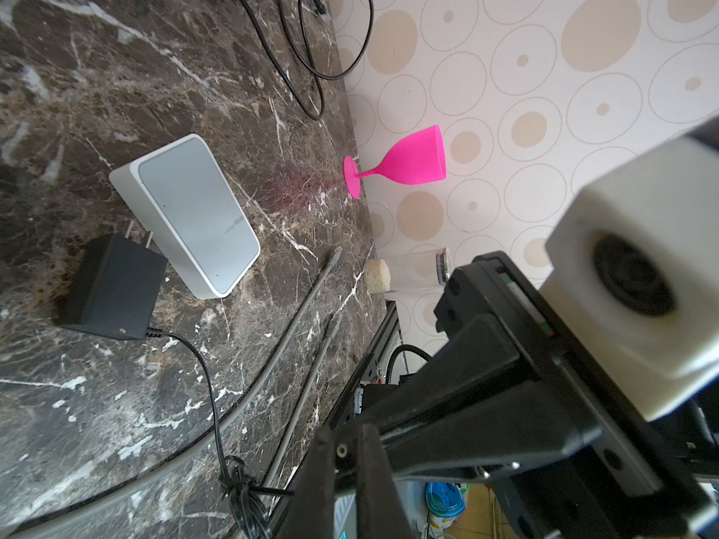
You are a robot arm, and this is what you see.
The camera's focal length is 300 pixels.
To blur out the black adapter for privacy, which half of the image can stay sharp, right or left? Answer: Right.
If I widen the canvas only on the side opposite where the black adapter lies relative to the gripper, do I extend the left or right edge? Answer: Right.
